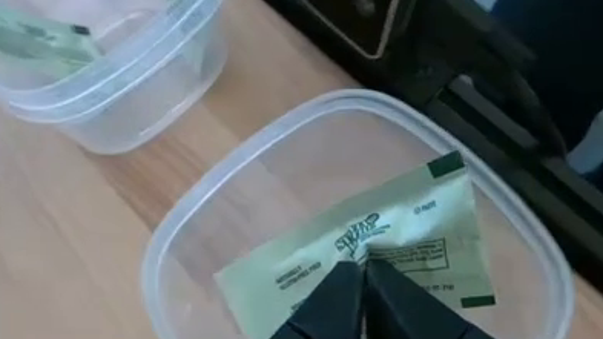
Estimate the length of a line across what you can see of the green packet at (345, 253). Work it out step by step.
True span ≈ 6.3 cm
Edge pixels: (217, 279), (477, 227)
Span in the image = √((477 - 217)² + (279 - 227)²) = 265 px
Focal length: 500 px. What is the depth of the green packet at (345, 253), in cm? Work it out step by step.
Depth = focal length · true span / span in the image = 500 · 6.3 / 265 = 11.9 cm
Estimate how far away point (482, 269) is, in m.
0.111
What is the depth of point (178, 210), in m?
0.125
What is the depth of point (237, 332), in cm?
16.5
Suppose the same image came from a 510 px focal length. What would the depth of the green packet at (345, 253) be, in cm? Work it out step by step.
Depth = focal length · true span / span in the image = 510 · 6.3 / 265 = 12.1 cm
